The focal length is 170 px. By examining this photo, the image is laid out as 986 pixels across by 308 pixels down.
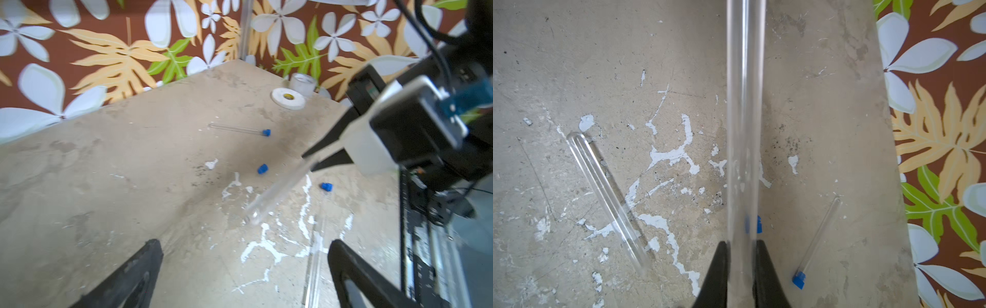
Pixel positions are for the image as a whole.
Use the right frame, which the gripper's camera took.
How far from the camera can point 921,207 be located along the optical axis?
436 millimetres

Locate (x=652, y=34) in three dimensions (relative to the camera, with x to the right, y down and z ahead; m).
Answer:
(-0.101, -0.130, 0.202)

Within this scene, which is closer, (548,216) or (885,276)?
(548,216)

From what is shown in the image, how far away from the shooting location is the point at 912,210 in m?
0.455

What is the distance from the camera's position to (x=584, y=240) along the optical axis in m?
0.173

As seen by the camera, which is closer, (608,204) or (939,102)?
(608,204)

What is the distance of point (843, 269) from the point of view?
334mm

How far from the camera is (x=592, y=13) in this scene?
0.179m

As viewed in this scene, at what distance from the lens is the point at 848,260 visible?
341 mm

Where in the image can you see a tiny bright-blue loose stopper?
[758, 223]

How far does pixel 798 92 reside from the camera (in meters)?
0.295

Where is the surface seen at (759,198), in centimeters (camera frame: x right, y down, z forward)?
(3.1, 6.3, 25.8)

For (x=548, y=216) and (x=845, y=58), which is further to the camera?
(x=845, y=58)

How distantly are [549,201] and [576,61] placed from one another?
0.427 feet

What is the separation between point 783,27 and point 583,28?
0.266 m

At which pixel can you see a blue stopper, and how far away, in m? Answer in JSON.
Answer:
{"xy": [798, 280], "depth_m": 0.273}

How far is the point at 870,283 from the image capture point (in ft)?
1.215

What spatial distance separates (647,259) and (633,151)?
0.116 metres

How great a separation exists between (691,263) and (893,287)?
493 millimetres
